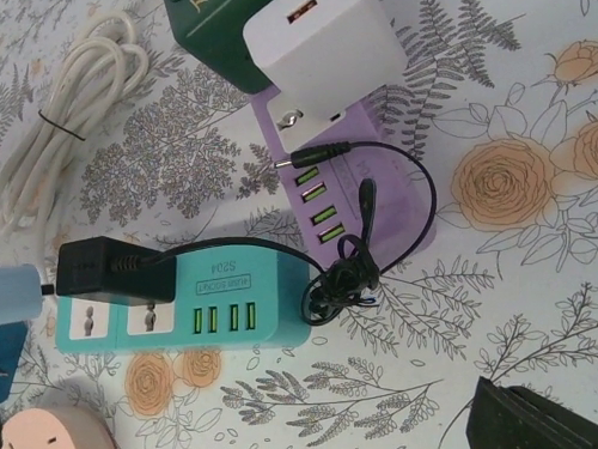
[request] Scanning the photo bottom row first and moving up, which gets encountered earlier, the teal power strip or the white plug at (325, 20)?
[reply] the teal power strip
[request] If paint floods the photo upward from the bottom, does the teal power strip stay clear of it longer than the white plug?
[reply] no
